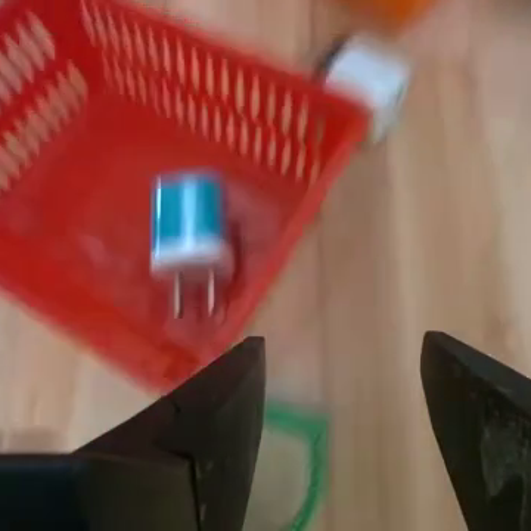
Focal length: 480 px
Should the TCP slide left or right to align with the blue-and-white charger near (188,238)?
Left, as far as I can tell.
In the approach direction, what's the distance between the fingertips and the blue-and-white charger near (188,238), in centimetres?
About 6.8 cm, forward only.
